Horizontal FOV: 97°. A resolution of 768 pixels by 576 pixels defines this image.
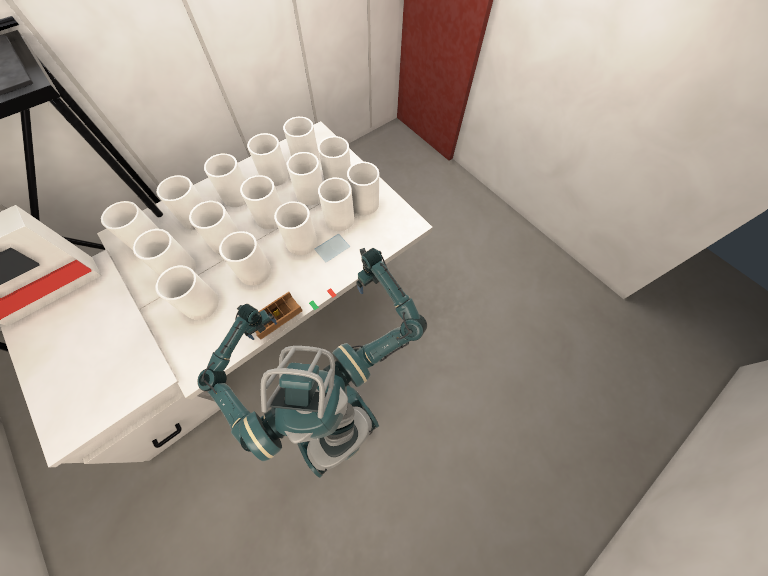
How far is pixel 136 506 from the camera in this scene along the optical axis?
2.016m

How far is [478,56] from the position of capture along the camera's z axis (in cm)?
246.8

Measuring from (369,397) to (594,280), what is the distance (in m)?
2.043

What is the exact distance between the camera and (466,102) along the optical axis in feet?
9.151

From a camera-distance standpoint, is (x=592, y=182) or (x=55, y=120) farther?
(x=592, y=182)

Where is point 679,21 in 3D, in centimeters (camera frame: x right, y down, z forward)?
(137.1, -123.7, 156.3)

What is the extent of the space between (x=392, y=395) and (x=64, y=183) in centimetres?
246.2

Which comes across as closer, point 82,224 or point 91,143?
point 91,143

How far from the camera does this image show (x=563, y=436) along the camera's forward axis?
223.1 cm

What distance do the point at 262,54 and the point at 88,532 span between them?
10.302 feet

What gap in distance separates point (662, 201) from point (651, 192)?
0.268 ft

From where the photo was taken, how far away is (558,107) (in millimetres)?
2227

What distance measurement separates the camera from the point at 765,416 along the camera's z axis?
1888 millimetres

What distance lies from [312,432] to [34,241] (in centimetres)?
157.1

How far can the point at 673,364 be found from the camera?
96.81 inches

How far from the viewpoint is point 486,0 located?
2.150 metres

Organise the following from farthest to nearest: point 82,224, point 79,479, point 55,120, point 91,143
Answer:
point 82,224 > point 79,479 > point 55,120 > point 91,143

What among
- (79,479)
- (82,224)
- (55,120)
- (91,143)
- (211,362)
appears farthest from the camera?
(82,224)

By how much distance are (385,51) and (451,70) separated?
64.0cm

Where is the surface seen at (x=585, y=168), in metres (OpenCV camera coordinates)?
(1.387, -0.823, 2.318)

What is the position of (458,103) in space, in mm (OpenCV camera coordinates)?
(621, -1539, 2809)

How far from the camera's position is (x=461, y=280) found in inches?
107.56
